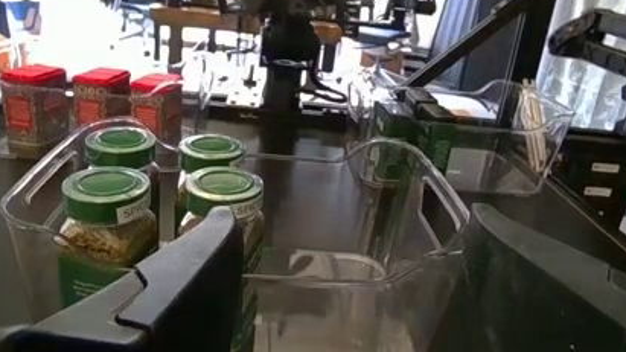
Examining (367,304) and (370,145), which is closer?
(367,304)

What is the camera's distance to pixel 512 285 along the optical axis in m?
0.086

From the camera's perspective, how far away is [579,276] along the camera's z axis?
0.073 meters

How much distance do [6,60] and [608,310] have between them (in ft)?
2.100

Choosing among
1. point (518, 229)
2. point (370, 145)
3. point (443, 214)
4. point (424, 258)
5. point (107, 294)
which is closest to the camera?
point (107, 294)

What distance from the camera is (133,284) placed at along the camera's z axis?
70 mm

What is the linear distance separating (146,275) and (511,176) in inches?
22.30

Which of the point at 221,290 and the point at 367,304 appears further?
the point at 367,304

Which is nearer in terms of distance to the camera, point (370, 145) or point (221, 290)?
point (221, 290)

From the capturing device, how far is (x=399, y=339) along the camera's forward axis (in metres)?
0.272

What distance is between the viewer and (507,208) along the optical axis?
0.508 m

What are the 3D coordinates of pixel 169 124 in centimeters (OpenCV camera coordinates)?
(-16.0, -5.8, 54.5)

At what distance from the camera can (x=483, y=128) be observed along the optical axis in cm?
55.8

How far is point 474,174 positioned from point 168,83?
0.365 m

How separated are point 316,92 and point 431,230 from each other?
44.3 cm

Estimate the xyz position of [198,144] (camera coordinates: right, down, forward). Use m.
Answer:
(-0.065, -0.019, 0.281)

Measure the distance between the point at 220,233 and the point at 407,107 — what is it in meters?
0.501

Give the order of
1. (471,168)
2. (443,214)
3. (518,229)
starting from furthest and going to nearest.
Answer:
(471,168), (443,214), (518,229)

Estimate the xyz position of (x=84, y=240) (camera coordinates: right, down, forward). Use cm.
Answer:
(-11.7, 3.3, 25.2)

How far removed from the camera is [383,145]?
39.7cm

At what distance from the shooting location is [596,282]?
0.071 m

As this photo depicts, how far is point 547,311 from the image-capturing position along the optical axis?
7.7 cm
